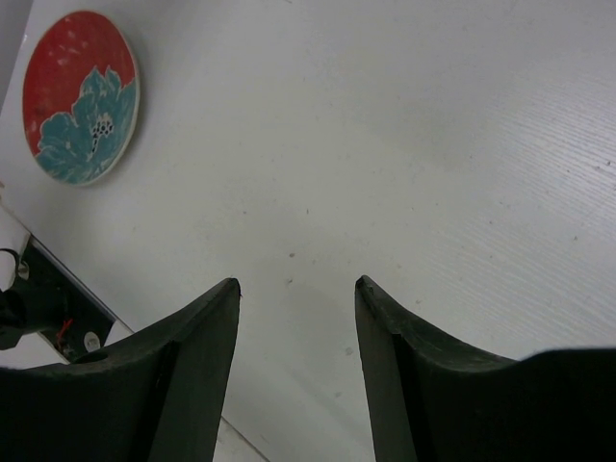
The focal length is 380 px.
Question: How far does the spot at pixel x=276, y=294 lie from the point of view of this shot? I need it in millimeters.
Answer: approximately 392 mm

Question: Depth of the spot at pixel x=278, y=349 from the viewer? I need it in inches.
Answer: approximately 15.5 in

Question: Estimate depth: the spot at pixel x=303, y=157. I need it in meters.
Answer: approximately 0.371 m

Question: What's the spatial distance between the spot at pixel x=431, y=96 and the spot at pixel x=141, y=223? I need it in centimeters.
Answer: approximately 35.6 cm

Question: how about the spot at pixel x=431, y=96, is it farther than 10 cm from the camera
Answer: yes

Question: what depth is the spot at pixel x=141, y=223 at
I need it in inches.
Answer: approximately 18.3 in

